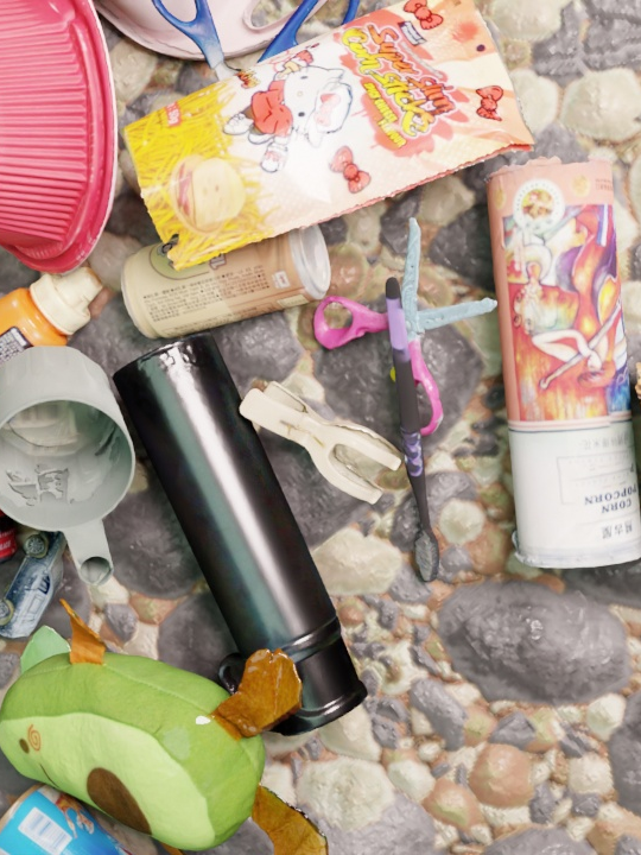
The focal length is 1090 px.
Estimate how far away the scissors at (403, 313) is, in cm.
63.3
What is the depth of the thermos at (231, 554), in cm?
67.0
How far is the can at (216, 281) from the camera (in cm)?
65.8
